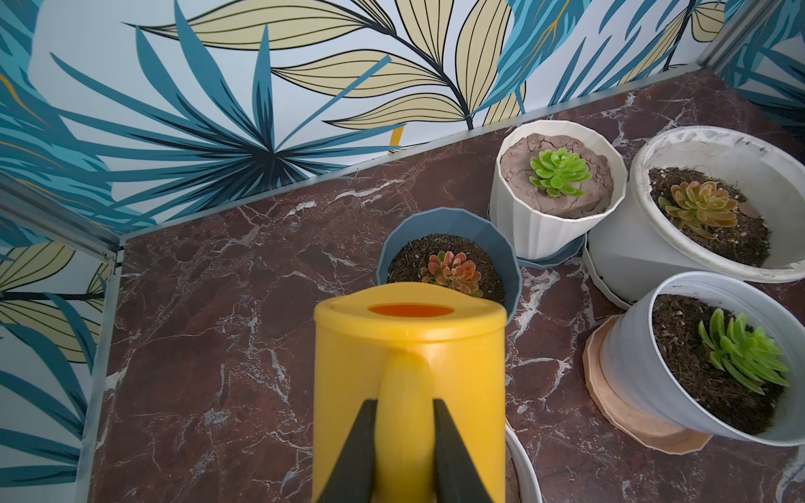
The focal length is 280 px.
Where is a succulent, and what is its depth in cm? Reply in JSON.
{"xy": [451, 271], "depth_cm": 33.7}
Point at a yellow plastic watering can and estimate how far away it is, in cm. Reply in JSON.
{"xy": [409, 399], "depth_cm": 7.8}
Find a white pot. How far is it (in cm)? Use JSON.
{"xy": [638, 376], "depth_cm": 26.2}
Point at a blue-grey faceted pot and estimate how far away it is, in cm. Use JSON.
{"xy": [442, 221], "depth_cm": 34.6}
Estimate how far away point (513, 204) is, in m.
0.308
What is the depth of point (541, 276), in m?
0.390
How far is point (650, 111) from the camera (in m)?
0.534
